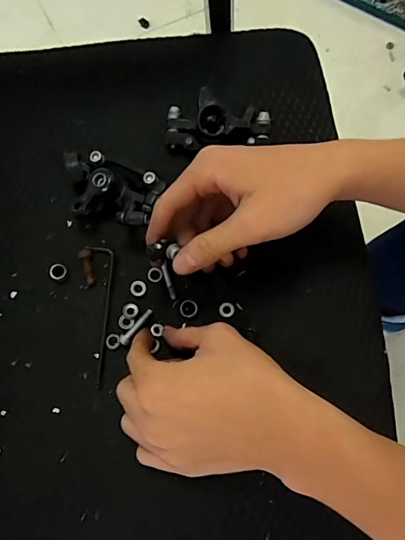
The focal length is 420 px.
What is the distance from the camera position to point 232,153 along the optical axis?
270 mm

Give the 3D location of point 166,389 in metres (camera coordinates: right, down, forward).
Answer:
(-0.021, 0.068, 0.242)

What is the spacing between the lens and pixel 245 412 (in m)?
0.235

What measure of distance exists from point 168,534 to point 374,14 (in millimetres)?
1122

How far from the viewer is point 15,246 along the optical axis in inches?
13.38

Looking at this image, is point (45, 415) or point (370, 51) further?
point (370, 51)

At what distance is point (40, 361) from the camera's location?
318 mm

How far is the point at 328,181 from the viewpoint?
0.839 ft

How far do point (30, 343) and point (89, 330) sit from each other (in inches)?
1.76

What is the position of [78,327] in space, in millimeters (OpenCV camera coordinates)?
(-96, 45, 327)

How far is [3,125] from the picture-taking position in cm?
35.5

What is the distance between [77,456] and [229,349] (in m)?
0.141

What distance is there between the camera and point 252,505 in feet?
0.975

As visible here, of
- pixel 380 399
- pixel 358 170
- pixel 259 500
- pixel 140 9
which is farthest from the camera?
pixel 140 9

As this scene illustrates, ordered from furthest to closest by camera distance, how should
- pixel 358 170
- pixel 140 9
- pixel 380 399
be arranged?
pixel 140 9 > pixel 380 399 > pixel 358 170

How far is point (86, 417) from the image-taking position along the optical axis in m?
0.307

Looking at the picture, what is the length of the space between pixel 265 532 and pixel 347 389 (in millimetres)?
117

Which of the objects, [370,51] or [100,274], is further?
[370,51]

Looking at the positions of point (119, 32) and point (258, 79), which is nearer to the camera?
point (258, 79)

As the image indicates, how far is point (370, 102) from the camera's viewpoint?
964 millimetres

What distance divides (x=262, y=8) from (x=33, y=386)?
987 mm

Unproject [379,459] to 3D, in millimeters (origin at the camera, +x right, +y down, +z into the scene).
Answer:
(93, 100, 223)

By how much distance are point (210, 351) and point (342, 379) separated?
124 millimetres
